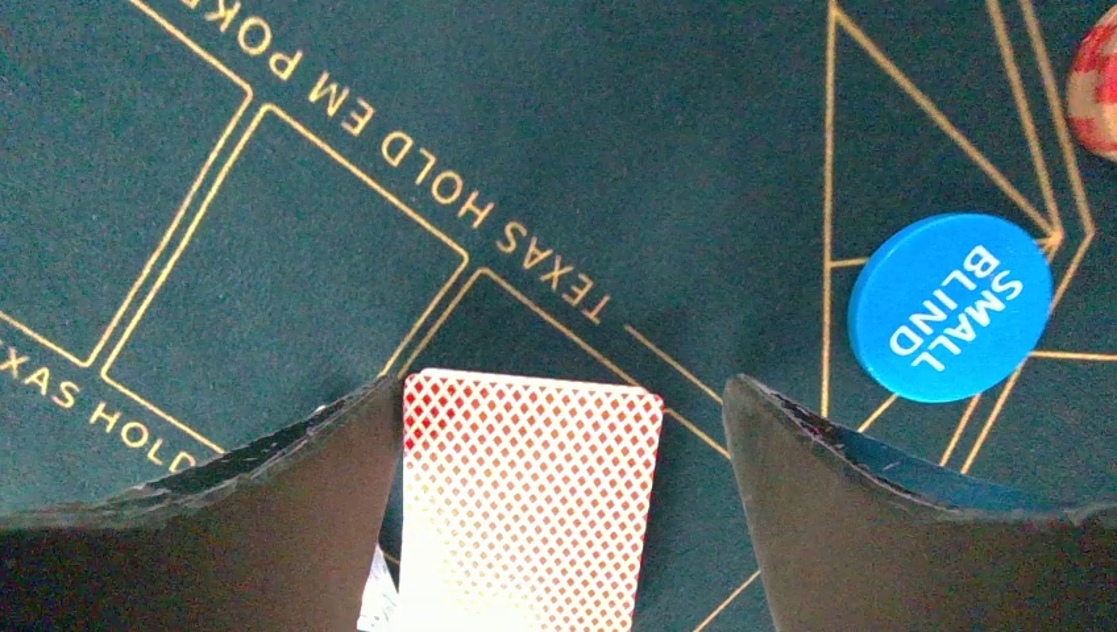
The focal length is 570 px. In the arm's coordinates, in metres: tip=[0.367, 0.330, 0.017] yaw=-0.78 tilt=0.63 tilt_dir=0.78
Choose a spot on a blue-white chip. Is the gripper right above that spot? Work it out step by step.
Blue-white chip: at (951, 290)
Spot straight below the gripper: (560, 384)
Gap right in the picture: about 0.100 m
Gap up in the picture: about 0.024 m
Picture right, in the arm's axes = (cos(yaw), sin(yaw)) = (cos(-0.78), sin(-0.78)) = (0.711, -0.703)
Picture up, in the arm's axes = (-sin(yaw), cos(yaw)) = (0.703, 0.711)
Move = gap right * picture right + gap up * picture up = 0.100 * (0.711, -0.703) + 0.024 * (0.703, 0.711) = (0.088, -0.053) m
Target = tip + move = (0.367, 0.330) + (0.088, -0.053) = (0.455, 0.277) m
Length of the move = sqrt(0.088^2 + (-0.053)^2) = 0.103 m
Lined up (within 0.02 m)? 0.103 >= 0.02, so no
